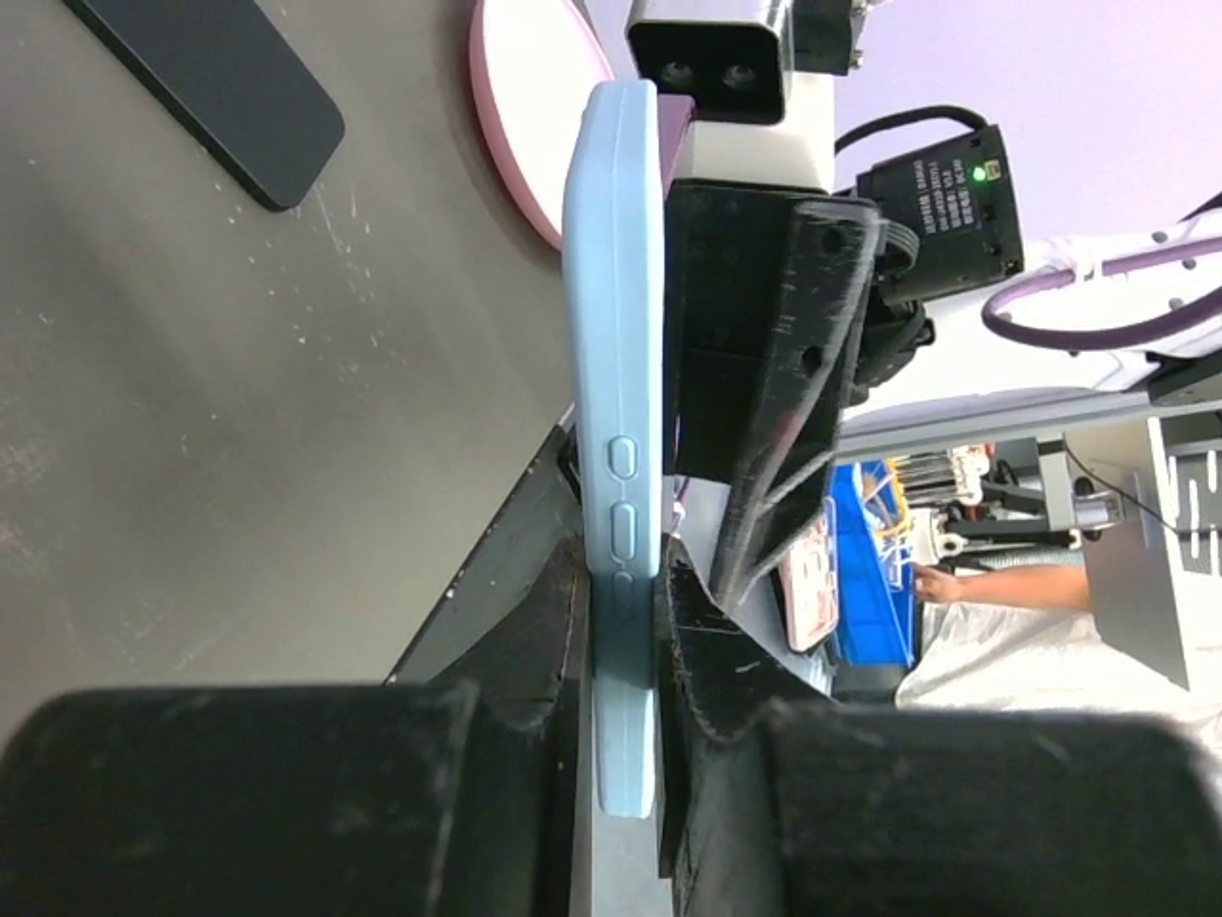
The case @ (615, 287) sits 10 cm from the camera.
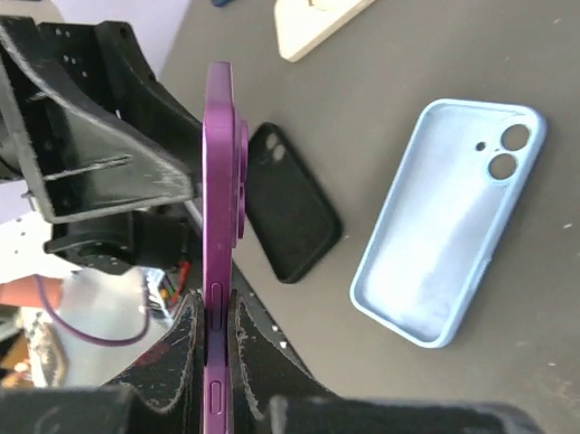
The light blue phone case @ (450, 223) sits 28 cm from the camera.
